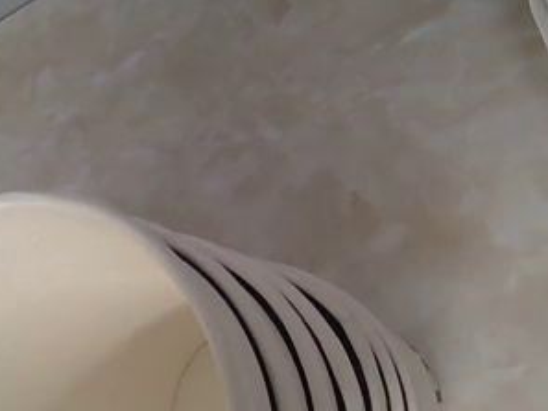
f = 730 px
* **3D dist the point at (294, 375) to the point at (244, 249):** 0.22 metres
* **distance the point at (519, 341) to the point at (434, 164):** 0.08 metres
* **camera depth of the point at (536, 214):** 0.29 metres
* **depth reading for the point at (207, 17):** 0.38 metres
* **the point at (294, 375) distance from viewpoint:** 0.12 metres
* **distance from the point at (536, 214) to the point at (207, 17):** 0.19 metres
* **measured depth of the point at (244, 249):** 0.34 metres
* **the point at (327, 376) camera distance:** 0.14 metres
